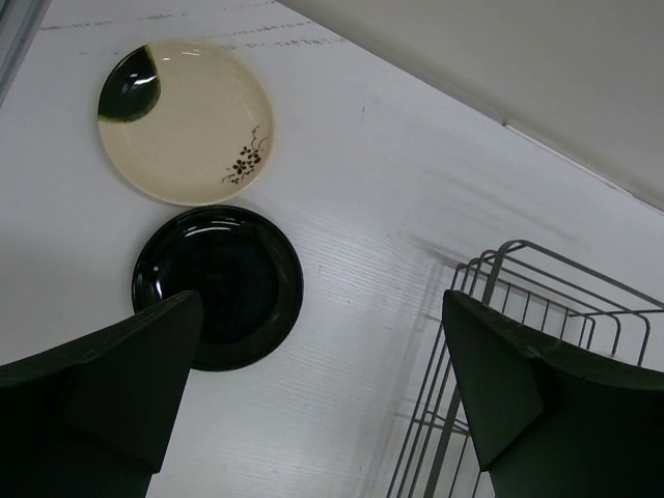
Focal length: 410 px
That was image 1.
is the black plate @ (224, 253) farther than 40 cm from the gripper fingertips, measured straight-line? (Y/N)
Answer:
N
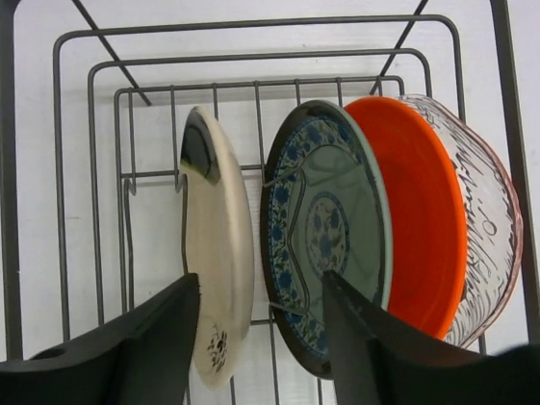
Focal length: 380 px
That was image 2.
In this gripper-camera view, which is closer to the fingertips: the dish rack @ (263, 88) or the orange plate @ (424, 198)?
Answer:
the orange plate
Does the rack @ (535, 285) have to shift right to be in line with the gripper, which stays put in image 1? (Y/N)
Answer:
N
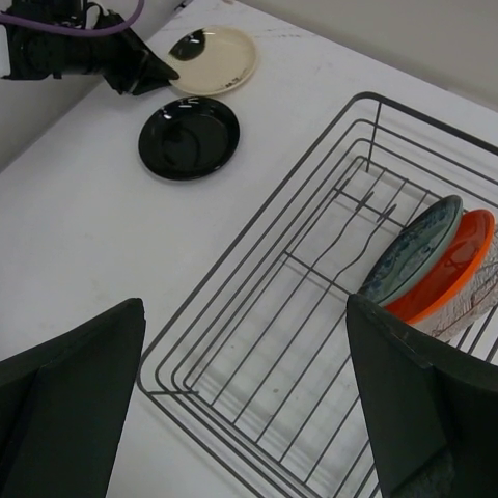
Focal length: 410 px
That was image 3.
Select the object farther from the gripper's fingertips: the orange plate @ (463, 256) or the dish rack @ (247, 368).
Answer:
the dish rack
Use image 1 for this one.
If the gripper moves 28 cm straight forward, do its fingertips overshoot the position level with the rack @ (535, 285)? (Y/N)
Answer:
Y
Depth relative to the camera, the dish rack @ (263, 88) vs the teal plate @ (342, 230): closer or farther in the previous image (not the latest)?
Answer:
farther
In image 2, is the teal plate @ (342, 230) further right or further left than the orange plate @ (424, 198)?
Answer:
left
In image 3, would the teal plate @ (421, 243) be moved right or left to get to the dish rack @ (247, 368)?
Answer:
left
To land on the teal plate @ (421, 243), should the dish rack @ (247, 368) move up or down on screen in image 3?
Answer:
up
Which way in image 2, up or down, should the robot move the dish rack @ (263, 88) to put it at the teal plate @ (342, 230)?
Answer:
down
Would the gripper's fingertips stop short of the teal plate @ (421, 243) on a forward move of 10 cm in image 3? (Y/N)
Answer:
Y
